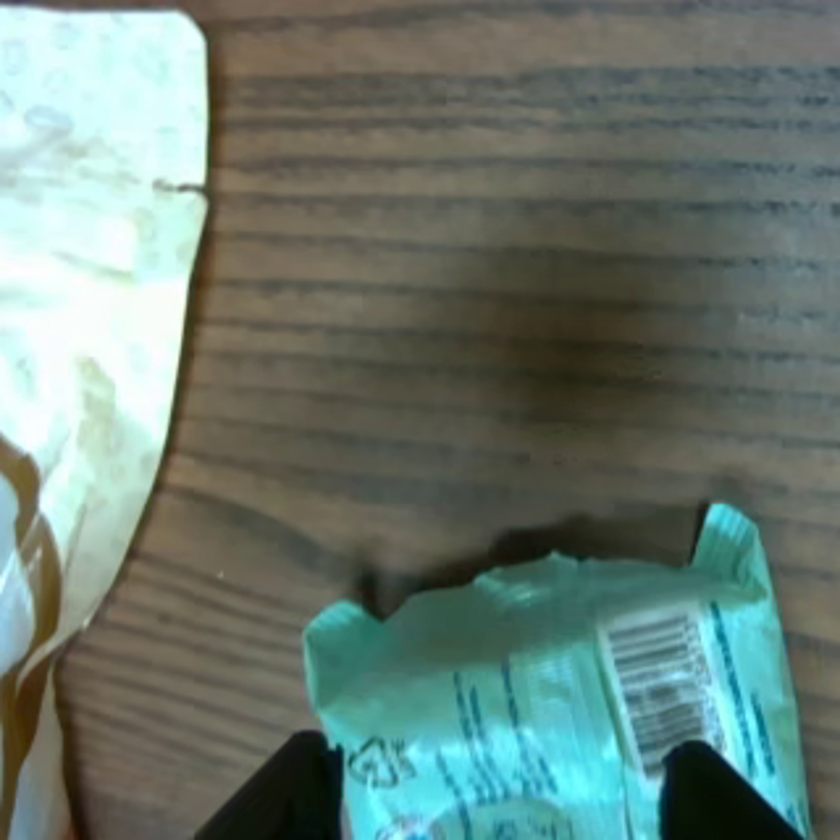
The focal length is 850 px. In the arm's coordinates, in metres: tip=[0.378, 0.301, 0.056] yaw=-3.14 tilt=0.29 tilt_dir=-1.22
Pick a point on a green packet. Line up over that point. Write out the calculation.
Green packet: at (510, 699)
Where the gripper would land: (540, 689)
Offset right in the image ≈ -0.004 m
Offset up in the image ≈ -0.002 m
Image right, in the arm's axes = (cos(yaw), sin(yaw)) = (cos(-3.14), sin(-3.14)) = (-1.000, -0.002)
Image up, in the arm's axes = (-sin(yaw), cos(yaw)) = (0.002, -1.000)
Move = offset right × image right + offset up × image up = -0.004 × (-1.000, -0.002) + (-0.002) × (0.002, -1.000) = (0.004, 0.002) m
Goal = tip + move = (0.378, 0.301) + (0.004, 0.002) = (0.382, 0.303) m
Length of the move = √(0.004² + 0.002²) = 0.004 m
Lined up already (within 0.02 m)? 0.004 < 0.02, so yes
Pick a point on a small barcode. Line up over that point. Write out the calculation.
Small barcode: at (654, 652)
Where the gripper would land: (540, 689)
Offset right in the image ≈ 0.016 m
Offset up in the image ≈ 0.005 m
Image right, in the arm's axes = (cos(yaw), sin(yaw)) = (cos(-3.14), sin(-3.14)) = (-1.000, -0.002)
Image up, in the arm's axes = (-sin(yaw), cos(yaw)) = (0.002, -1.000)
Move = offset right × image right + offset up × image up = 0.016 × (-1.000, -0.002) + 0.005 × (0.002, -1.000) = (-0.016, -0.005) m
Goal = tip + move = (0.378, 0.301) + (-0.016, -0.005) = (0.362, 0.296) m
Length of the move = √((-0.016)² + (-0.005)²) = 0.017 m
Lined up already (within 0.02 m)? 0.017 < 0.02, so yes
